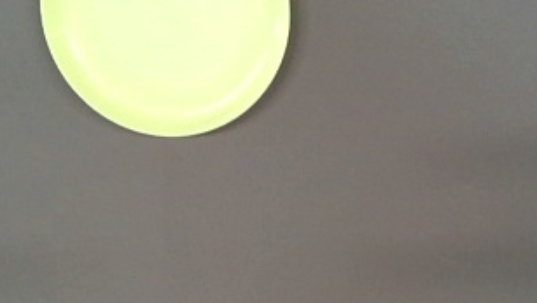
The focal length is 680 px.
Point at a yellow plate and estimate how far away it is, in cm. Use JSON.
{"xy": [165, 9], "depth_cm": 51.3}
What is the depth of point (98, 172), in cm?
55.5
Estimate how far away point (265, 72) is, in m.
0.527
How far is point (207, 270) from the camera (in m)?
0.584
